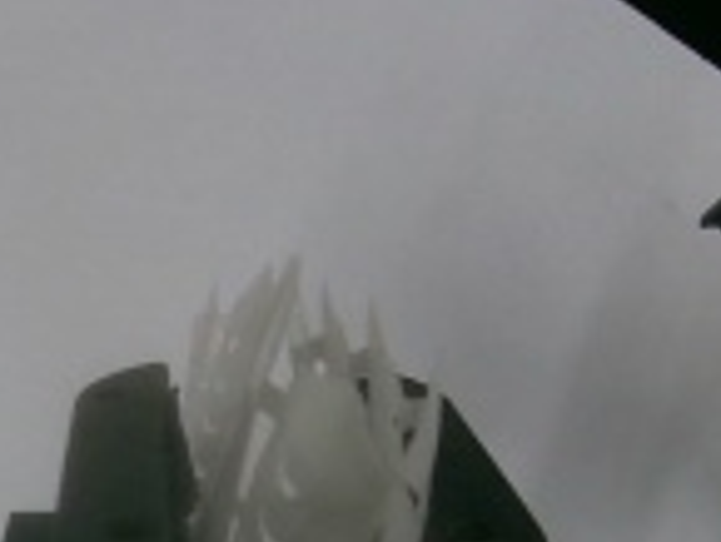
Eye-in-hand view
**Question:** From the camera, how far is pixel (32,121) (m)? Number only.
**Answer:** 0.319

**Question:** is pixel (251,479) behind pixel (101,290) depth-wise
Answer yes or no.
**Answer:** No

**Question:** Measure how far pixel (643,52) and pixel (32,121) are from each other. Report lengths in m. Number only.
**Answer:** 0.250

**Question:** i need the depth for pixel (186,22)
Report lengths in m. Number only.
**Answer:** 0.365

